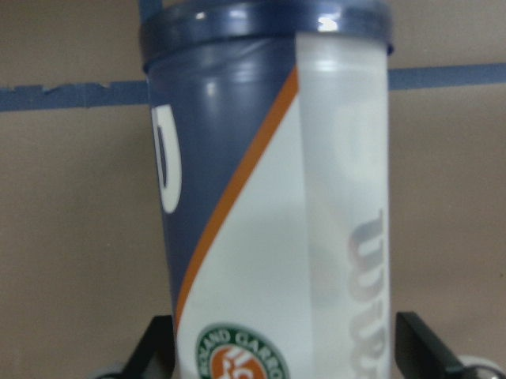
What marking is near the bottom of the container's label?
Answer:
There is a round green and orange logo with white lettering that reads Roland Garros.
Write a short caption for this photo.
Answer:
A Roland Garros tube seen up close by a gripper camera.
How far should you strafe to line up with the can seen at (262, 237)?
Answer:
1.0cm to the left
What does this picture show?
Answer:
A close-up of a tube-shaped container with a dark blue lid and a blue, orange and white Roland Garros label, in front of a brownish surface with blue lines, with dark gripper parts at the bottom edge.
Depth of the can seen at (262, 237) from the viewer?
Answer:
9.0cm
